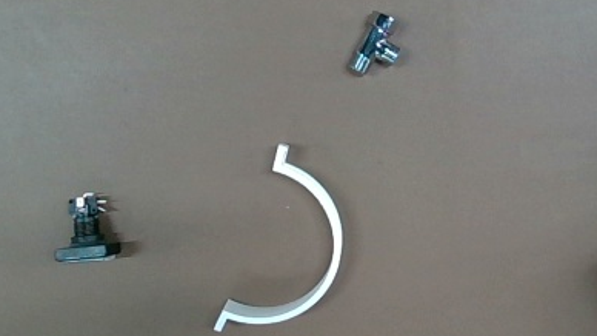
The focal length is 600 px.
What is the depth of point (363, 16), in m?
0.56
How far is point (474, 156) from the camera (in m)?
0.58
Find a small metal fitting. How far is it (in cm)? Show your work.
Position in the image: (374, 47)
Edge pixels: (363, 40), (398, 55)
Size in pixels = √((398 - 363)² + (55 - 40)²) = 38 px
True size ≈ 3.6 cm
Depth = focal length · true size / size in pixels = 600 · 3.6 / 38 = 56.8 cm
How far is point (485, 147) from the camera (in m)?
0.58
